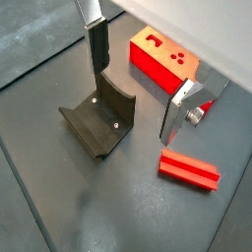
What distance separates the fixture at [98, 123] from the red board at [162, 61]? Give it in millimetres. A rough figure will do.
Just about 187 millimeters.
Distance of the red board at [162, 61] from the lens? Give it in millimetres. A rough figure will do.
365 millimeters.
Is the spot at pixel [187, 182] or is the fixture at [98, 123] the farther one from the camera?
The fixture at [98, 123] is the farther one.
hey which is further back, the spot at pixel [193, 17] or the spot at pixel [219, 146]
The spot at pixel [219, 146] lies farther out.
How far back from the lens is the spot at pixel [139, 232]? Give it in millimetres. A rough figure will do.
254 millimeters or so.
I'd like the distance from the camera to the spot at pixel [171, 101]. Give it in millimetres. A rough figure will do.
Its depth is about 110 millimeters.
